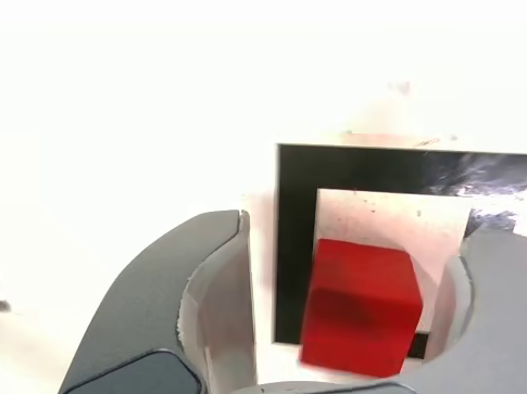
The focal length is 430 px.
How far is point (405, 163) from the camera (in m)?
0.166
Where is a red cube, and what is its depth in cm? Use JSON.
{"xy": [362, 315], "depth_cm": 16.0}
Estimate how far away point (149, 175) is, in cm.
19.1
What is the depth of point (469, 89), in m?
0.149
